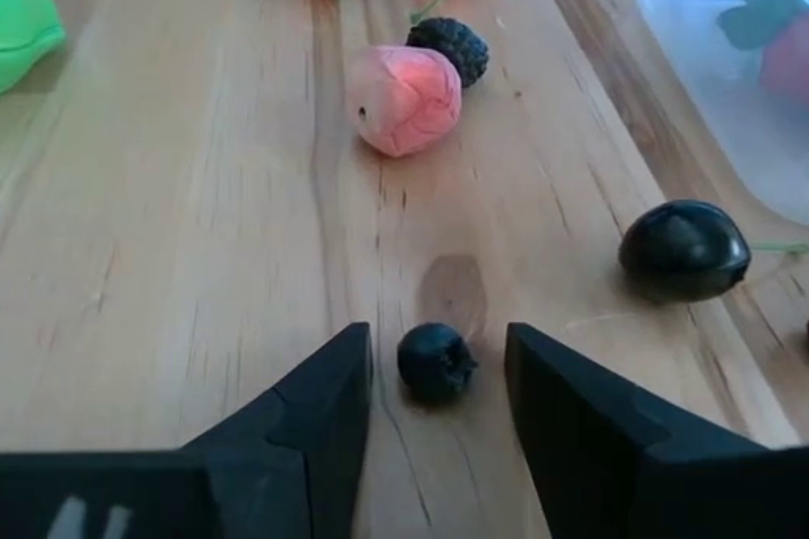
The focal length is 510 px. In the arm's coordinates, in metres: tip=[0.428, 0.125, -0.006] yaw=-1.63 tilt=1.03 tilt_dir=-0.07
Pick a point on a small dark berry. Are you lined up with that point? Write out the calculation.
Small dark berry: pixel (435, 363)
Where the gripper would land if it went straight down: (446, 344)
Gap right in the image ≈ -0.003 m
Gap up in the image ≈ -0.007 m
Image right, in the arm's axes = (cos(yaw), sin(yaw)) = (cos(-1.63), sin(-1.63)) = (-0.059, -0.998)
Image up, in the arm's axes = (-sin(yaw), cos(yaw)) = (0.998, -0.059)
Move = gap right × image right + gap up × image up = -0.003 × (-0.059, -0.998) + (-0.007) × (0.998, -0.059) = (-0.007, 0.003) m
New position = tip + move = (0.428, 0.125) + (-0.007, 0.003) = (0.421, 0.128) m
Distance to move = √((-0.007)² + 0.003²) = 0.008 m
Lined up (within 0.02 m)? 0.008 < 0.02, so yes
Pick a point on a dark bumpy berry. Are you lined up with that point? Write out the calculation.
Dark bumpy berry: pixel (448, 47)
Where the gripper would land if it went straight down: (446, 344)
Gap right in the image ≈ 0.005 m
Gap up in the image ≈ 0.089 m
Image right, in the arm's axes = (cos(yaw), sin(yaw)) = (cos(-1.63), sin(-1.63)) = (-0.059, -0.998)
Image up, in the arm's axes = (-sin(yaw), cos(yaw)) = (0.998, -0.059)
Move = gap right × image right + gap up × image up = 0.005 × (-0.059, -0.998) + 0.089 × (0.998, -0.059) = (0.089, -0.010) m
New position = tip + move = (0.428, 0.125) + (0.089, -0.010) = (0.517, 0.115) m
Distance to move = √(0.089² + (-0.010)²) = 0.090 m
Lined up (within 0.02 m)? 0.090 ≥ 0.02, so no
